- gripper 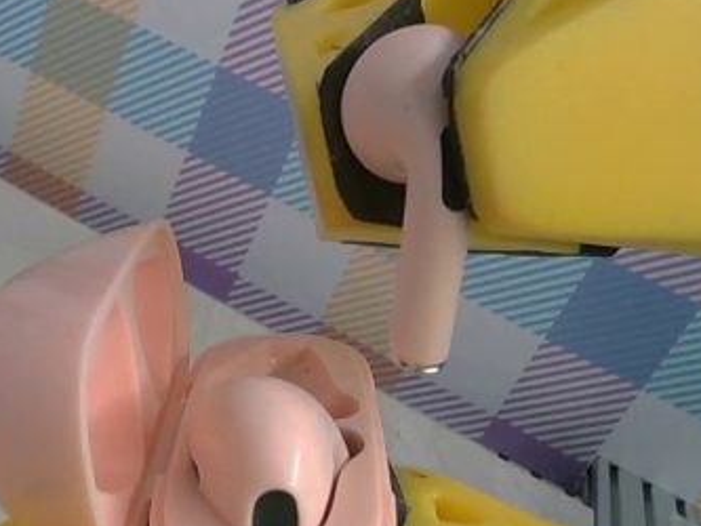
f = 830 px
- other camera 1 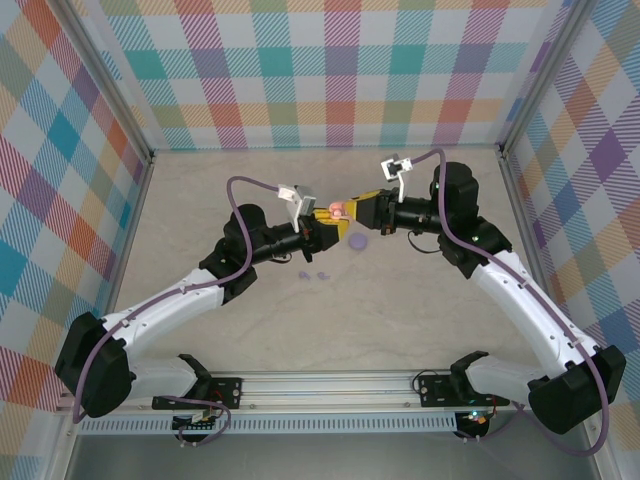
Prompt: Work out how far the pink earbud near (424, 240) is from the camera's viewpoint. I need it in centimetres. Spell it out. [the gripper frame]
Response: eight centimetres

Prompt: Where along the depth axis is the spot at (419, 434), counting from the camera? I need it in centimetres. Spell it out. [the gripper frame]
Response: sixty-six centimetres

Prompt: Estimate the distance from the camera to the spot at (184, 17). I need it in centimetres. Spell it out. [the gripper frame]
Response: seventy centimetres

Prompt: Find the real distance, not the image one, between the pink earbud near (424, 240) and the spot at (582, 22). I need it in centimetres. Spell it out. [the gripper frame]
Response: two centimetres

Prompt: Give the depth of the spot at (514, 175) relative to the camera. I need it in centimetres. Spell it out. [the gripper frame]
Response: seven centimetres

